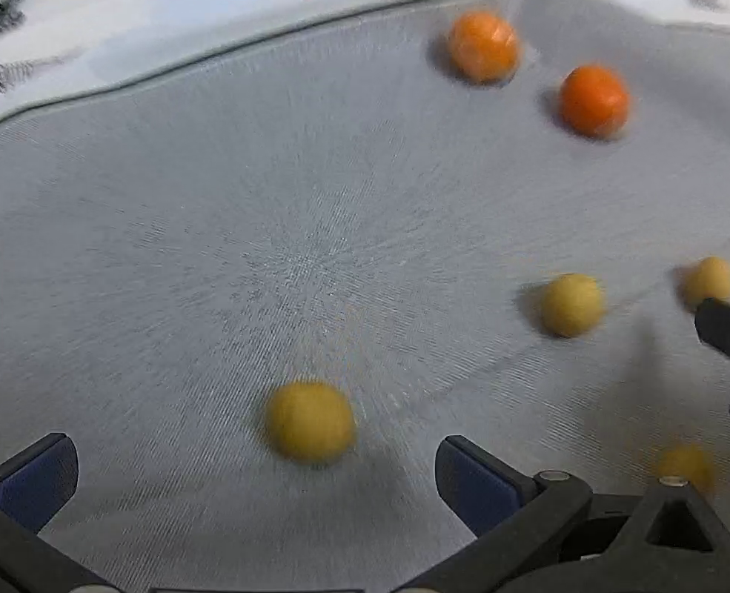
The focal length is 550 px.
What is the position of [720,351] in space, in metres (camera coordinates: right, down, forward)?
(0.141, 0.020, 0.182)

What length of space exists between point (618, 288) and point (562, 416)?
0.224 feet

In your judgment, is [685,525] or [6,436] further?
[6,436]

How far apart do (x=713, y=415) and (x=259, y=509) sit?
19.2cm

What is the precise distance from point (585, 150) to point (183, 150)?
0.202 m

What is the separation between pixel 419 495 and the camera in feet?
0.583

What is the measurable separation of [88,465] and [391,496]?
0.347 ft

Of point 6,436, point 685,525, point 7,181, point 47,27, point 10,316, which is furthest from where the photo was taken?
point 47,27

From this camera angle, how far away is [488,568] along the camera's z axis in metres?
0.070

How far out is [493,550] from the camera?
7.4cm

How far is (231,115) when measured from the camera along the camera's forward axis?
253mm

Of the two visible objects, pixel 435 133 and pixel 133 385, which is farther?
pixel 435 133

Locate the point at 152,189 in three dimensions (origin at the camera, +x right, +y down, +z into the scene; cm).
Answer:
(-9.3, -4.8, 22.8)

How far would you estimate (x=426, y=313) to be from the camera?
0.212m

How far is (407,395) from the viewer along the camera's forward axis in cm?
19.5

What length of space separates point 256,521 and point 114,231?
13.3 cm

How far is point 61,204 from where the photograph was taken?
0.220 metres

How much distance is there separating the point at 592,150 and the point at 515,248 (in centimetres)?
8.7

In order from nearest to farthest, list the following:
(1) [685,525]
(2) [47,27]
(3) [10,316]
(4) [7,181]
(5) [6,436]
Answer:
(1) [685,525], (5) [6,436], (3) [10,316], (4) [7,181], (2) [47,27]

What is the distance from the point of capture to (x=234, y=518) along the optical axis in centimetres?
16.7

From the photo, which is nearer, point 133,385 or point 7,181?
point 133,385

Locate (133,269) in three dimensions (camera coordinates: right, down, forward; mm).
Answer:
(-92, -11, 208)

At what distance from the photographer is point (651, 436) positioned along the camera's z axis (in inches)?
7.73
